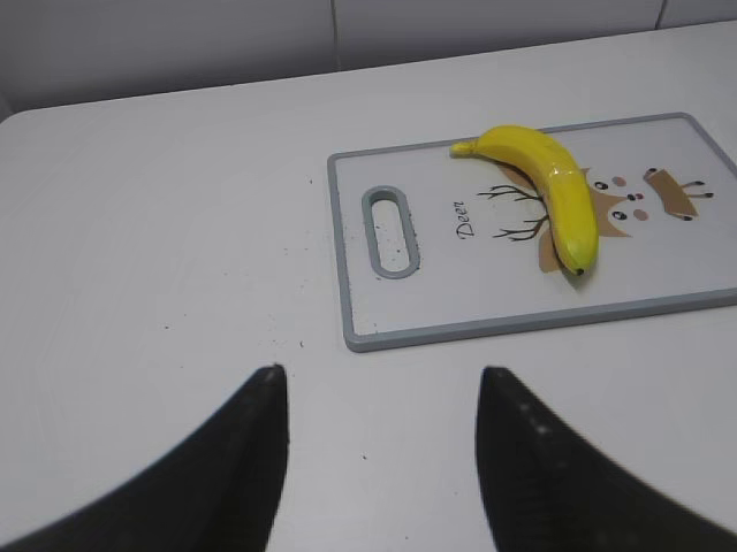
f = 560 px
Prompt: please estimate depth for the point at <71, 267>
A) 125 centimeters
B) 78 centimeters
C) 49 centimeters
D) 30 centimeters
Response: C) 49 centimeters

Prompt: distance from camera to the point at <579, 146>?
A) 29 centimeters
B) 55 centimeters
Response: B) 55 centimeters

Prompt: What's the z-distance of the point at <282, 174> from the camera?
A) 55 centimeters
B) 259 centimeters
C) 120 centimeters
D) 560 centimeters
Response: A) 55 centimeters

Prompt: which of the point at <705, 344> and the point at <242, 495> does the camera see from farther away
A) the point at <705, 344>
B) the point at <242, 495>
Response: A) the point at <705, 344>

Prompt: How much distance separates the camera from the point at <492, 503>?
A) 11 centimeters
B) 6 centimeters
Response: A) 11 centimeters

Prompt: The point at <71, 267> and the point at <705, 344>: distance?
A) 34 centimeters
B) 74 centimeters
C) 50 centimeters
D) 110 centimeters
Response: C) 50 centimeters

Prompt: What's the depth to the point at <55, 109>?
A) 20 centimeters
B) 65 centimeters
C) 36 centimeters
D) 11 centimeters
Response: B) 65 centimeters

